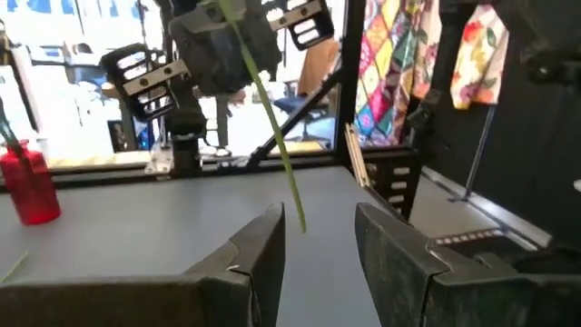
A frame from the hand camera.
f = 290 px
Q: Can you see whether the spot at pixel <264, 297> or the spot at pixel <339, 130> is farther from the camera?
A: the spot at pixel <339, 130>
Q: Camera distance of the spot at pixel <438, 88>? Round it.
A: 68 centimetres
Q: Tell me how far it is between the spot at pixel <399, 72> and the spot at pixel <129, 253>. Round it.
A: 283 centimetres
Q: What depth would a depth sensor at the camera report for the spot at pixel <399, 72>? Round it.
A: 275 centimetres
Q: Along the viewing direction, how far away is the spot at pixel <72, 136>? Round it.
A: 323 centimetres
Q: Looking at this photo, what's the depth of the spot at pixel <129, 253>? Round it.
A: 42 centimetres
Q: What's the distance to the spot at pixel <461, 122> from the camera position? Round it.
A: 234 centimetres
